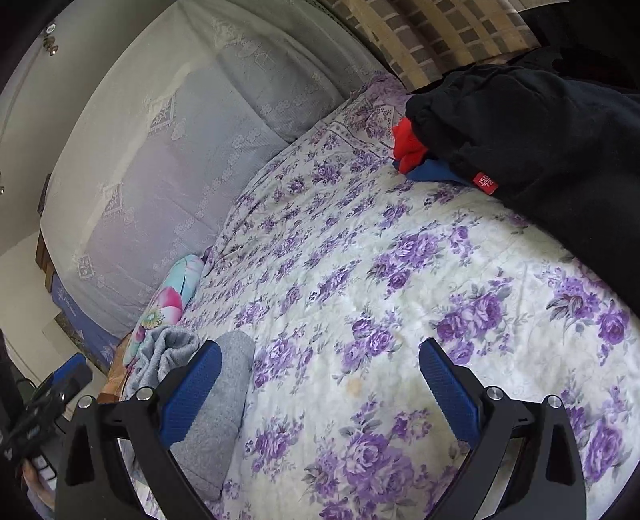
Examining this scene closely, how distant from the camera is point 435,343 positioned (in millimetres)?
98

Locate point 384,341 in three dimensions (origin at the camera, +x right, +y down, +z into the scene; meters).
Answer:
(0.040, 0.044, 0.151)

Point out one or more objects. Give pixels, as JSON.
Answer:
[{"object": "black clothing", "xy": [540, 136]}]

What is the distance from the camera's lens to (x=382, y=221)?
27.8 cm

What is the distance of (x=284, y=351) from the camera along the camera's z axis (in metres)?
0.230

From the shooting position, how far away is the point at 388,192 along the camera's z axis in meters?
0.316

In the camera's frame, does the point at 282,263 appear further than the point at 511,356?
Yes

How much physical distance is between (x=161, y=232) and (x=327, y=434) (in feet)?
3.429

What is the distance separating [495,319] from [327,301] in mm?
158

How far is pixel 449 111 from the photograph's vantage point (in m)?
0.187

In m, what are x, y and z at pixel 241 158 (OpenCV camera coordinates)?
(-0.272, -0.385, 0.737)

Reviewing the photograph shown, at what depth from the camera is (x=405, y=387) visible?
0.374ft

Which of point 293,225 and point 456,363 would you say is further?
point 293,225

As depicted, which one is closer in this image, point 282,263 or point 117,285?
point 282,263

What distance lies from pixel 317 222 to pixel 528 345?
415 mm

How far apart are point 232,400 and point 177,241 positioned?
0.920m

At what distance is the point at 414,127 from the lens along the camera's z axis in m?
0.245

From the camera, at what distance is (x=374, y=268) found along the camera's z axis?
0.711 feet
